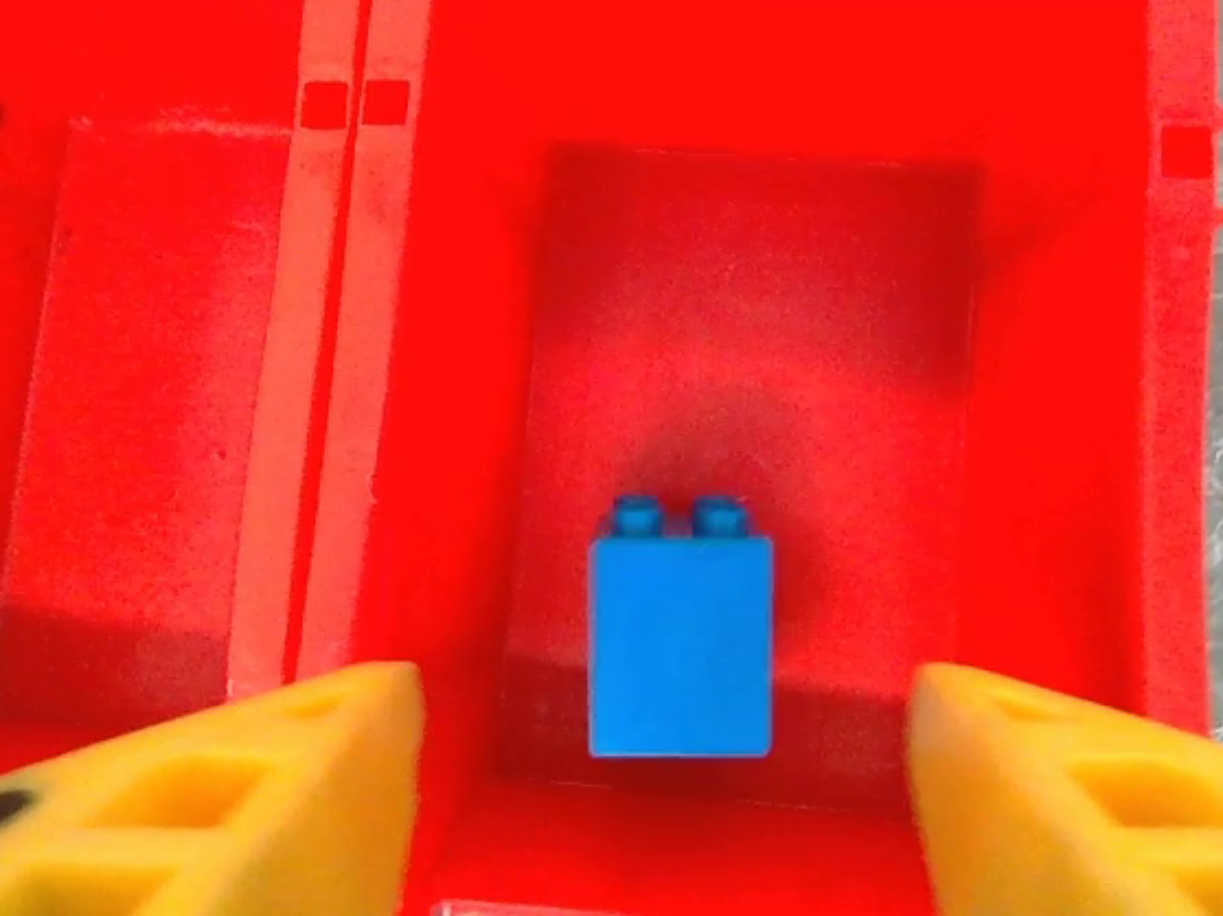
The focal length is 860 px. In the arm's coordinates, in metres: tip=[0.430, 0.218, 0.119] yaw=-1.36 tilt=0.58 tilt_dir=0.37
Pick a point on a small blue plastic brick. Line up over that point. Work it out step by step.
Small blue plastic brick: at (682, 649)
Where the gripper would land: (700, 625)
Offset right in the image ≈ -0.003 m
Offset up in the image ≈ -0.004 m
Image right, in the arm's axes = (cos(yaw), sin(yaw)) = (cos(-1.36), sin(-1.36)) = (0.209, -0.978)
Image up, in the arm's axes = (-sin(yaw), cos(yaw)) = (0.978, 0.209)
Move = offset right × image right + offset up × image up = -0.003 × (0.209, -0.978) + (-0.004) × (0.978, 0.209) = (-0.005, 0.002) m
Target = tip + move = (0.430, 0.218) + (-0.005, 0.002) = (0.425, 0.220) m
Length of the move = √((-0.005)² + 0.002²) = 0.005 m
Lined up before the move (within 0.02 m)? 0.005 < 0.02, so yes
